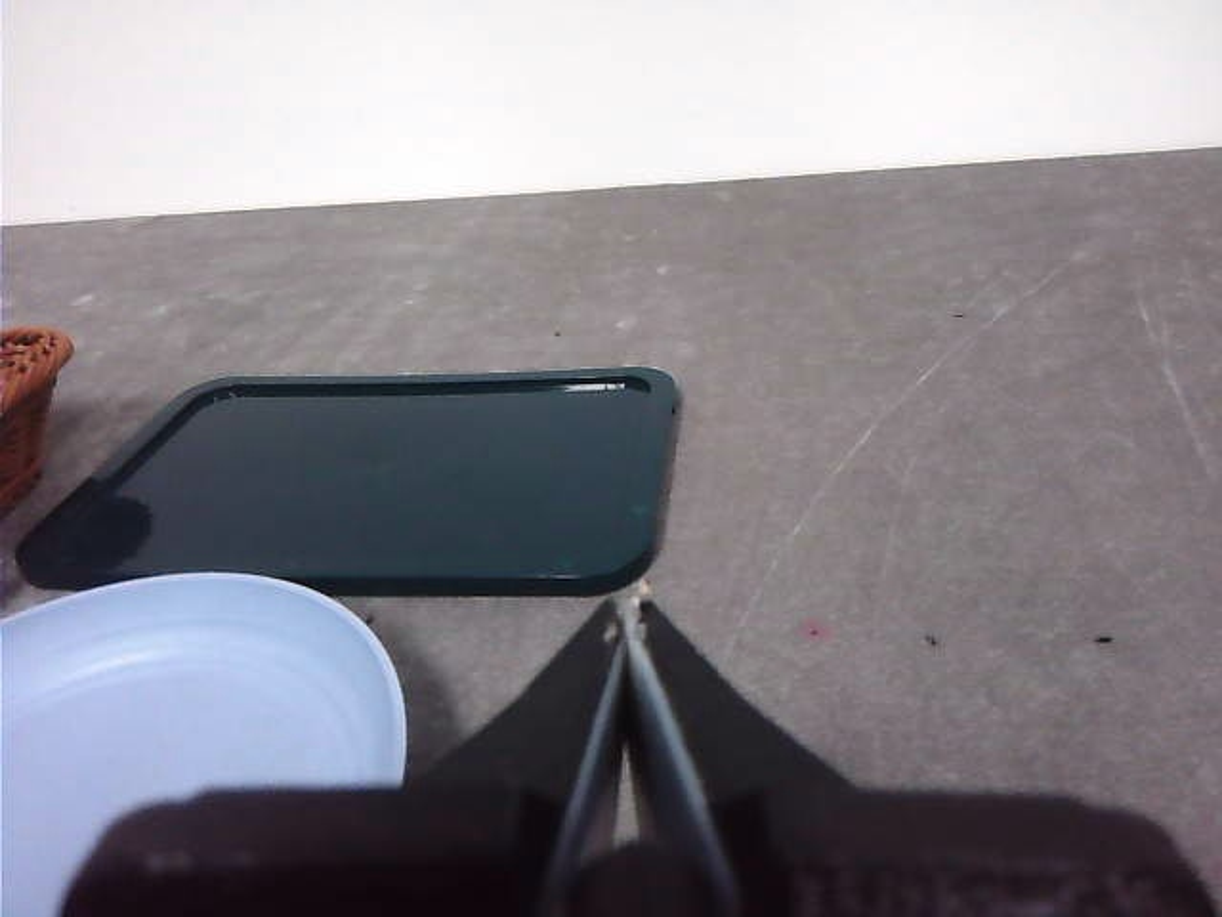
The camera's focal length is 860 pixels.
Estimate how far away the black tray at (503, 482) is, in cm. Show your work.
Actual span ≈ 26.7 cm
Opposite edges: (86, 481), (667, 481)
Span in pixels = 667 - 86 = 581 px
Distance from the camera = focal length * actual span / span in pixels = 860 * 26.7 / 581 = 39.5 cm
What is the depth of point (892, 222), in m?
0.61
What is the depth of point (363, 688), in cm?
26.5
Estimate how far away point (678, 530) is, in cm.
34.3
